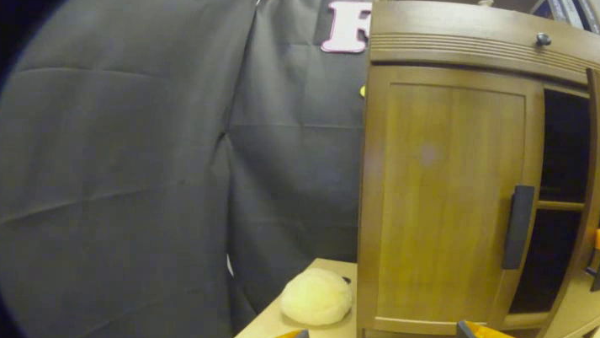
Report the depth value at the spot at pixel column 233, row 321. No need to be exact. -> The depth is 102 centimetres.
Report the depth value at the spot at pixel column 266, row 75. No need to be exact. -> The depth is 111 centimetres.
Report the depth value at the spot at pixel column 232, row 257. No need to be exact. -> The depth is 114 centimetres.
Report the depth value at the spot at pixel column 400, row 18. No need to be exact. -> The depth is 38 centimetres.
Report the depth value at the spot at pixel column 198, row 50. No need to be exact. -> The depth is 90 centimetres.
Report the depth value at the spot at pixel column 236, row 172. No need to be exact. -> The depth is 112 centimetres.
